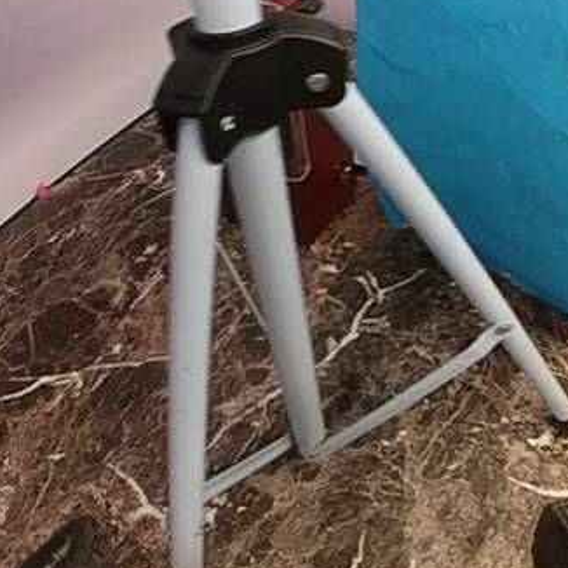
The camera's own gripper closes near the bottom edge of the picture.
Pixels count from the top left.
The blue page near (516, 70) within 60 cm of the fingers' ends? Return a boolean.
Answer: true
